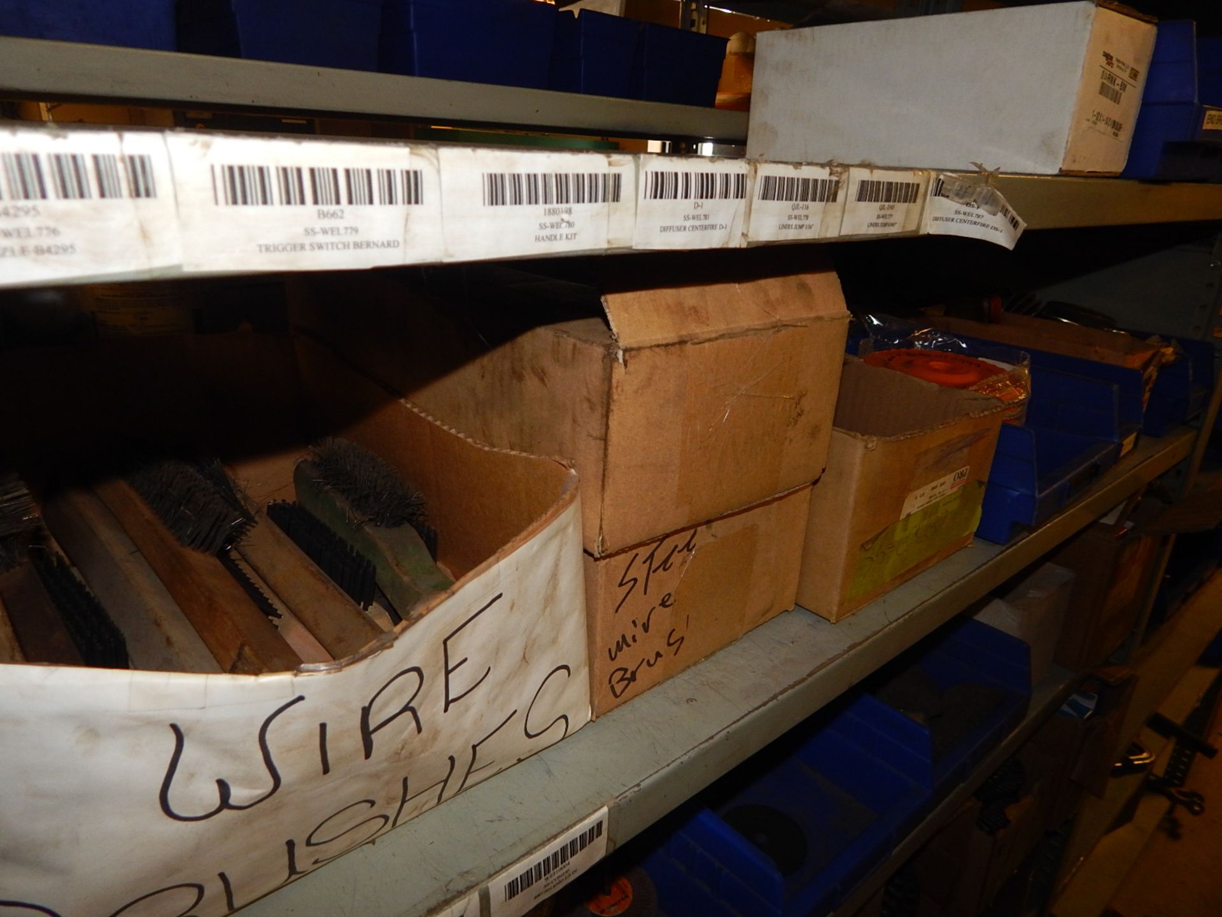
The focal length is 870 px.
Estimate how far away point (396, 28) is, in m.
0.684
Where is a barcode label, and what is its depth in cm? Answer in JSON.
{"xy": [305, 203], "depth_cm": 28.4}
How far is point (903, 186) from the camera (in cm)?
49.0
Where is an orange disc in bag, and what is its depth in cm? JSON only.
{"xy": [936, 366], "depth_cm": 75.5}
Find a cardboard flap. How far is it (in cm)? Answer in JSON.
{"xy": [718, 297], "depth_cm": 47.5}
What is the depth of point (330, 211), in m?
0.289
